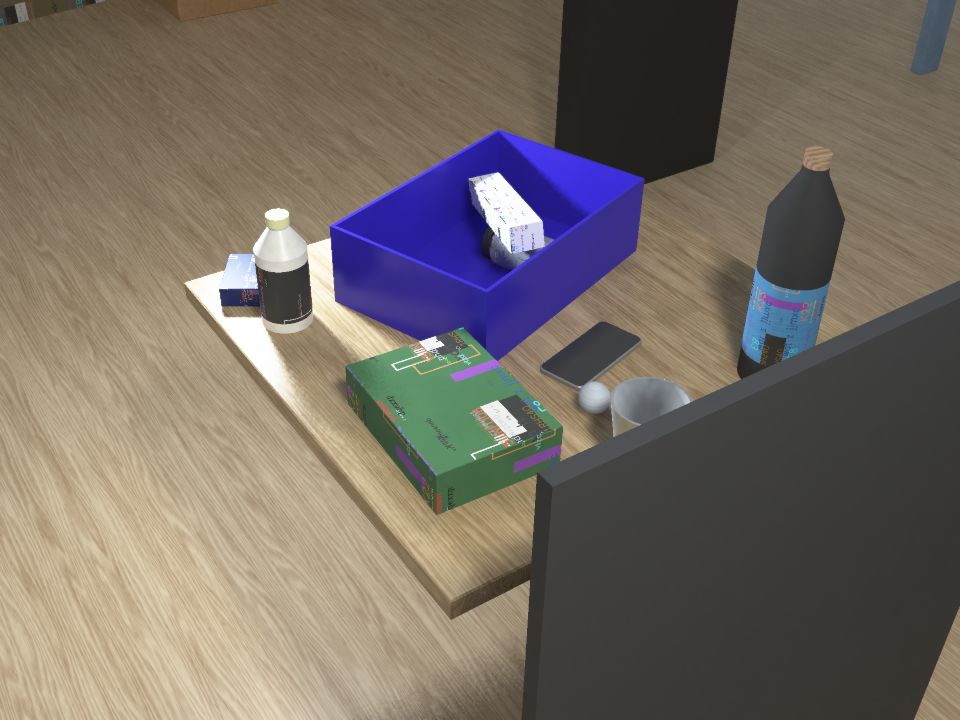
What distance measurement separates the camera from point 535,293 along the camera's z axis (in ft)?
4.812

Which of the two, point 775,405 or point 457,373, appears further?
point 457,373

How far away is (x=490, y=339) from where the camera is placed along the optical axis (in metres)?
1.414

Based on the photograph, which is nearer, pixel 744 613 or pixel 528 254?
pixel 744 613

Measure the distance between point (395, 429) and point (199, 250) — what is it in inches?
76.19

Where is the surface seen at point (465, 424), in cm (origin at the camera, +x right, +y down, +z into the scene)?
(-1.6, 7.2, 125.5)

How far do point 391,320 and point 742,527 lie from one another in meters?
0.614

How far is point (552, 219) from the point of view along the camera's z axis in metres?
1.745

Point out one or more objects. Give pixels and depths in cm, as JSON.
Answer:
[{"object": "ball", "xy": [594, 397], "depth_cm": 134.2}]

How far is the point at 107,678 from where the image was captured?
190.8 centimetres

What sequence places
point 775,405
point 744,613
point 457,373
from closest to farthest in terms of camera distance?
point 775,405, point 744,613, point 457,373

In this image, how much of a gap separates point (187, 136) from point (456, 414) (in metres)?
2.615

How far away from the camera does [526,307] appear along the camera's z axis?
1461 mm

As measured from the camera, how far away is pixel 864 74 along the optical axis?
409.7 cm

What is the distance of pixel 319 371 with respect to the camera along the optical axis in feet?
4.686

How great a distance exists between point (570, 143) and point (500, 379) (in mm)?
1956

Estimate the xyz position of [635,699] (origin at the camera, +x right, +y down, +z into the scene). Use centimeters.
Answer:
(15.4, 33.7, 111.3)

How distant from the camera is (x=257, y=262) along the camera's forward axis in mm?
1443
